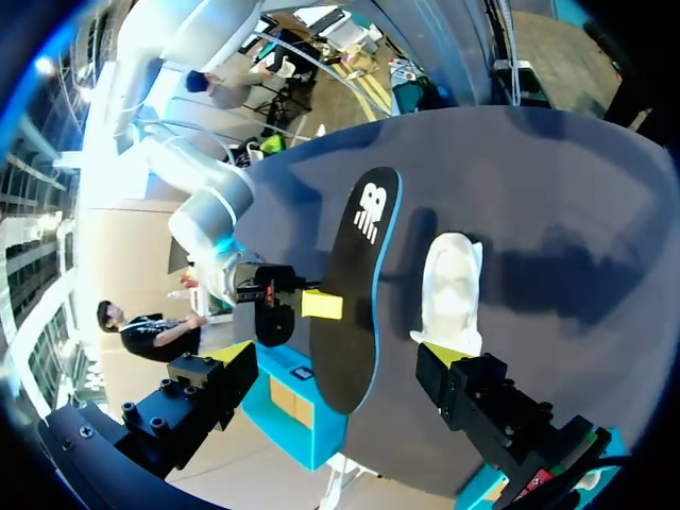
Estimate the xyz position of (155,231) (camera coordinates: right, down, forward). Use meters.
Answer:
(-1.696, -0.273, 1.571)

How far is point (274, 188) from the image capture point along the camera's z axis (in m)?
0.714

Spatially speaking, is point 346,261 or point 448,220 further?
point 448,220

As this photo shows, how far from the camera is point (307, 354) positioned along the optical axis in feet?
2.014

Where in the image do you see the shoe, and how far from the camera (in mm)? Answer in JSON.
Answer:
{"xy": [452, 288], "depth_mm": 326}

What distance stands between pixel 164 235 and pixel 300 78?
198.5cm

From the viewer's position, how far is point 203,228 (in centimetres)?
33.2

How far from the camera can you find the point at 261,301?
0.848 feet

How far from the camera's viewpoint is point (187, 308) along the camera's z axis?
80.21 inches

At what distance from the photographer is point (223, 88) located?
1.173 m

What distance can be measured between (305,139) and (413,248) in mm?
1726

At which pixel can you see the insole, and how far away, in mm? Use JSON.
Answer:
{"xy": [360, 288], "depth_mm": 198}

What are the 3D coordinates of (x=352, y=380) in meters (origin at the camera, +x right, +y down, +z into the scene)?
(0.014, 0.117, 0.196)

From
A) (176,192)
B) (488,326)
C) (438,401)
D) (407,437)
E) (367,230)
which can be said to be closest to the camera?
(438,401)

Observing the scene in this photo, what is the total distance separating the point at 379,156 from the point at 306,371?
559mm

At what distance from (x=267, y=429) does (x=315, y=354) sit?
24.11 inches

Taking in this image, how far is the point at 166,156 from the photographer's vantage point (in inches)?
12.57

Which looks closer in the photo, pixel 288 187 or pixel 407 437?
pixel 407 437

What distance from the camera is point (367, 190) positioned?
0.693ft
